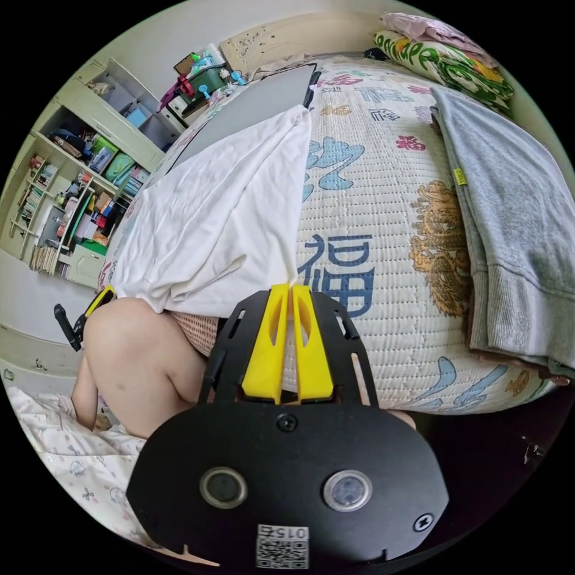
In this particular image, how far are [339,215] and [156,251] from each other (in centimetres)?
43.6

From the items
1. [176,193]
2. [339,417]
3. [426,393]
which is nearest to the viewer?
[339,417]

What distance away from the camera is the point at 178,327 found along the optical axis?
325mm

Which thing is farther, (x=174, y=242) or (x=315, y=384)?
(x=174, y=242)

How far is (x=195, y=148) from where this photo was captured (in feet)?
1.73

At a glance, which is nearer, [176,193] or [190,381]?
[190,381]

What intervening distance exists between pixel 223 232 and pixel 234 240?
0.108 feet

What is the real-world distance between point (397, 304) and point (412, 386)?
111mm

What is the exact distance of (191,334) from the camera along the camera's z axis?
310 mm

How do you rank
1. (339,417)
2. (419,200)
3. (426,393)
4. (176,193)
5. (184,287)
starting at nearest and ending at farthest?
(339,417)
(426,393)
(419,200)
(184,287)
(176,193)

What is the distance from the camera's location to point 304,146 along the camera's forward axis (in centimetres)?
28.8

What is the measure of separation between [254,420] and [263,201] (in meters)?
0.30

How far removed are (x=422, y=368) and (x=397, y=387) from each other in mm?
41

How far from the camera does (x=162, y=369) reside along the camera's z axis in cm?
24.9

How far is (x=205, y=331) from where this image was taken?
28.5 cm

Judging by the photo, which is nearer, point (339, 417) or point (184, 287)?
point (339, 417)

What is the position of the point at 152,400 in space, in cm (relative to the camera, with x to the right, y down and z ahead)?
(-24.0, 19.6, 20.9)

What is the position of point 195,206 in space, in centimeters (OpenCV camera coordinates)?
(-19.9, -17.7, 32.0)

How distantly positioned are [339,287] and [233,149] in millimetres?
407

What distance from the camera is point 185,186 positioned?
36.8 cm

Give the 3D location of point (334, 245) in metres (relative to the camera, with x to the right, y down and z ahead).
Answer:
(0.067, -0.061, 0.239)

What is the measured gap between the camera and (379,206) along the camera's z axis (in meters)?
0.23

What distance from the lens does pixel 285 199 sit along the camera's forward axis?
26.2 centimetres
